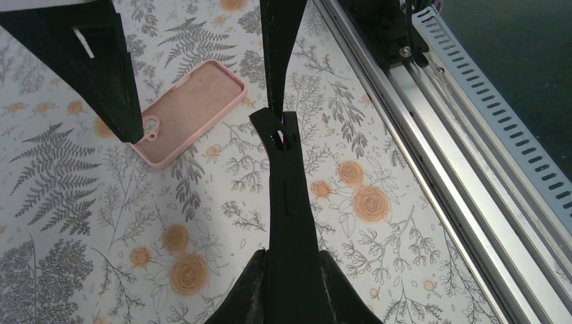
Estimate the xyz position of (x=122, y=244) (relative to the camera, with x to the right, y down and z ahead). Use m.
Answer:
(-0.174, 0.087, 0.306)

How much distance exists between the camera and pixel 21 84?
15.34 inches

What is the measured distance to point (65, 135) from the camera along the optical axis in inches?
14.09

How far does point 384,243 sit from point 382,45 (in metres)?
0.256

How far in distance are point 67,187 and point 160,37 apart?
0.770 feet

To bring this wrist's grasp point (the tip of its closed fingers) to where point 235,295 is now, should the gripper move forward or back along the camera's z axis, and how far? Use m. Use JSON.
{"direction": "back", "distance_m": 0.033}

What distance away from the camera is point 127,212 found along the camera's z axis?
31.9 cm

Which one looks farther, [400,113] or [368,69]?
[368,69]

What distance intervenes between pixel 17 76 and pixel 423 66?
21.38 inches

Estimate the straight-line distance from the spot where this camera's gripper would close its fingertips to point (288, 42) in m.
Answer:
0.094

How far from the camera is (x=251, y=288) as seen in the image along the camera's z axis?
0.213 feet

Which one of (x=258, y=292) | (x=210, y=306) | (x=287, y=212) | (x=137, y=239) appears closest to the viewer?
(x=258, y=292)

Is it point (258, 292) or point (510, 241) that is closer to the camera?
point (258, 292)

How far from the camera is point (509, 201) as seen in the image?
311 millimetres

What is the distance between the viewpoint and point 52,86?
38.6 cm

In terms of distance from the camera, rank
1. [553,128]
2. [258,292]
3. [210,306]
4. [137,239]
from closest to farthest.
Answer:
1. [258,292]
2. [210,306]
3. [137,239]
4. [553,128]

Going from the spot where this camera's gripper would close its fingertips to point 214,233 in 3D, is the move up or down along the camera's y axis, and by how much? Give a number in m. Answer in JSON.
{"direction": "down", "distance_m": 0.042}

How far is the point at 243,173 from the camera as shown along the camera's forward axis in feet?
1.095

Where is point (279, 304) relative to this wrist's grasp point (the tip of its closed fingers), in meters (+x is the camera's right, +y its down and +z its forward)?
(-0.003, -0.005, -0.035)

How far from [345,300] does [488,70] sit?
1.402ft

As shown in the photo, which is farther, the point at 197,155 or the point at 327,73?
the point at 327,73

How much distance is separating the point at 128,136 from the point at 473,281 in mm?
326

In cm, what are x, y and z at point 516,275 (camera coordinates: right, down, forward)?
(22.8, 11.3, 28.7)

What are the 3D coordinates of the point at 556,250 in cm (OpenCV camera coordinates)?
(26.9, 8.9, 28.9)

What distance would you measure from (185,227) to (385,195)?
219 millimetres

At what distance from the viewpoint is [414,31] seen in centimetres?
39.4

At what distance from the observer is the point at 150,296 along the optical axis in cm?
28.6
